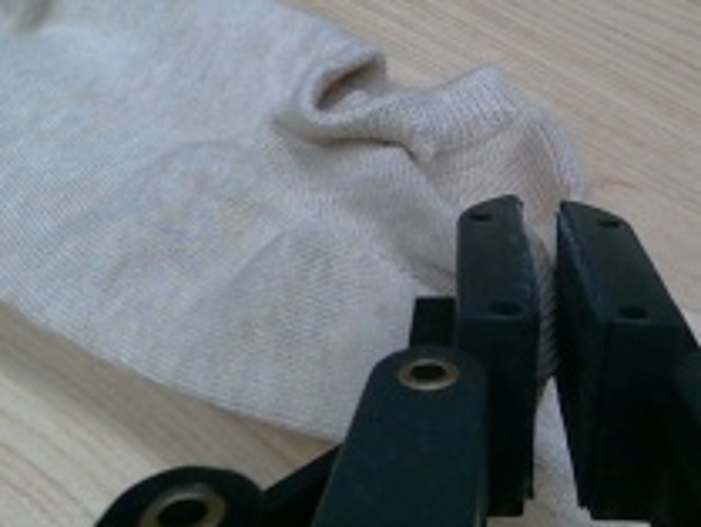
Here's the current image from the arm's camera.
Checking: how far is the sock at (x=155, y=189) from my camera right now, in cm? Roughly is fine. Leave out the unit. 13
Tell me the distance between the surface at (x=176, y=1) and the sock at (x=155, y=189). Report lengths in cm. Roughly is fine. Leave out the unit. 6
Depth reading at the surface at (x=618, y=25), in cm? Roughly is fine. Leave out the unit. 17
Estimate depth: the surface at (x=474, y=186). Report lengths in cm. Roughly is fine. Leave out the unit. 12
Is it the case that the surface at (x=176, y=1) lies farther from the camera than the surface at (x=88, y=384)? Yes.
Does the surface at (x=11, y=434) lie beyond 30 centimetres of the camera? No.
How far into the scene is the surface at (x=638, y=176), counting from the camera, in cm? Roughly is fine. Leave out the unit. 14
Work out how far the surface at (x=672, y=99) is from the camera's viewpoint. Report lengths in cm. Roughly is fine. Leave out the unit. 15
